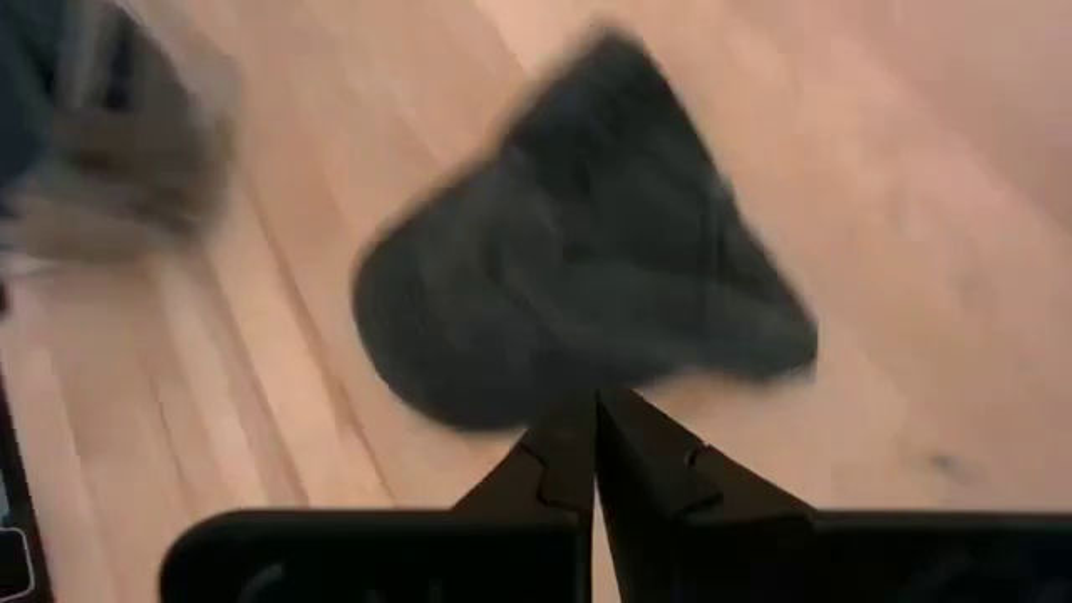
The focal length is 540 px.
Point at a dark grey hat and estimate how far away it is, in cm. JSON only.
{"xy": [575, 277], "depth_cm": 27.2}
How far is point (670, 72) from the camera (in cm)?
29.5
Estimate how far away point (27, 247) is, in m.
0.343
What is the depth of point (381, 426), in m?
0.300
